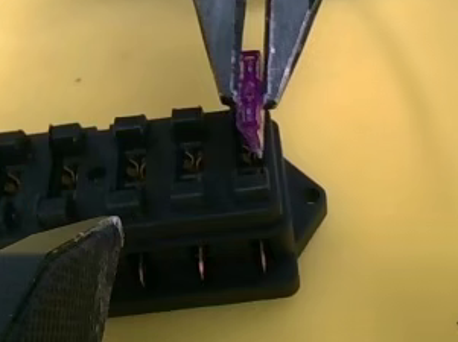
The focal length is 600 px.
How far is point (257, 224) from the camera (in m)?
0.135
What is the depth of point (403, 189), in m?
0.163
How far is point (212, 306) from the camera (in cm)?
14.9
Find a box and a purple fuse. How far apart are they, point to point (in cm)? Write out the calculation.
Box: pixel (116, 205), depth ≈ 13.6 cm
Purple fuse: pixel (253, 105), depth ≈ 12.7 cm
Offset across the image ≈ 3.8 cm
Depth offset = 13.6 - 12.7 = 0.9 cm
Straight-line distance = sqrt(offset across the image^2 + depth offset^2) = sqrt(3.8^2 + 0.9^2) = 3.9 cm
